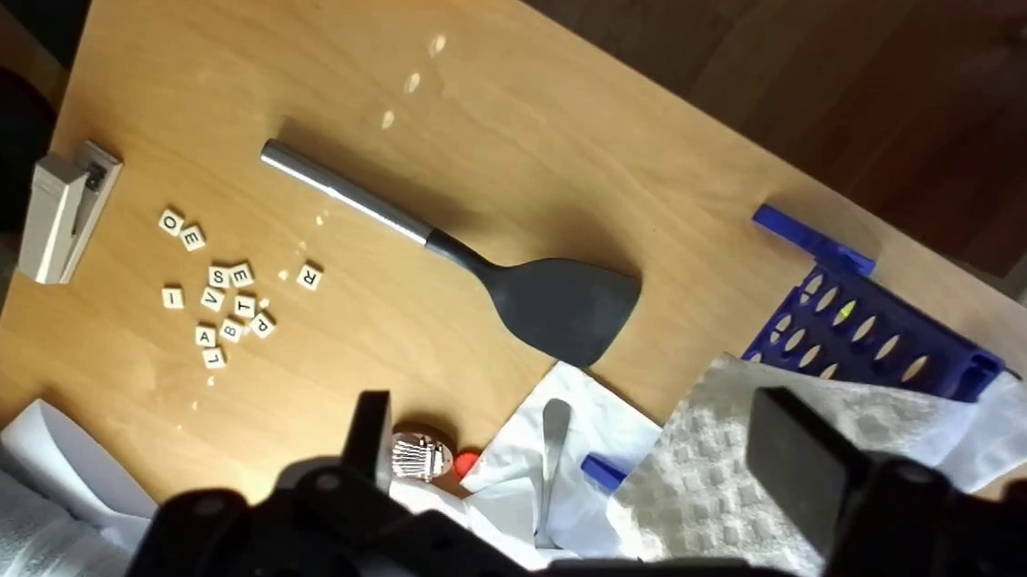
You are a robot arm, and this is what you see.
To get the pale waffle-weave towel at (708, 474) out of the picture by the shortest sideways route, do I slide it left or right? right
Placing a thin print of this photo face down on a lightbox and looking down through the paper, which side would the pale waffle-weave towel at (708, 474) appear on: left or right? left
